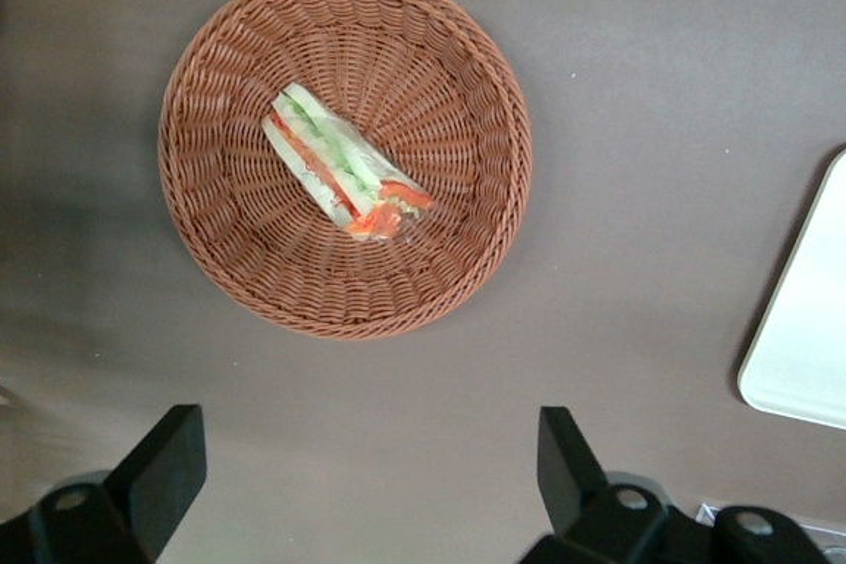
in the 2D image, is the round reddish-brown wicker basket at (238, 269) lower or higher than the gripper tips Higher
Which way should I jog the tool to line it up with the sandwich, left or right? Left
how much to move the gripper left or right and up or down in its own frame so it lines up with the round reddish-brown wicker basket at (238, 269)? Left: 13.8 centimeters, down: 3.2 centimeters
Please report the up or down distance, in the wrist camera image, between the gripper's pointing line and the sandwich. Up: 6.0 centimeters
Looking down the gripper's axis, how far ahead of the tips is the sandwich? ~25.2 centimeters
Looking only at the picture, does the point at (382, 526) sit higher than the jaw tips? No
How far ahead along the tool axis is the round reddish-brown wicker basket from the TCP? ~31.9 centimeters
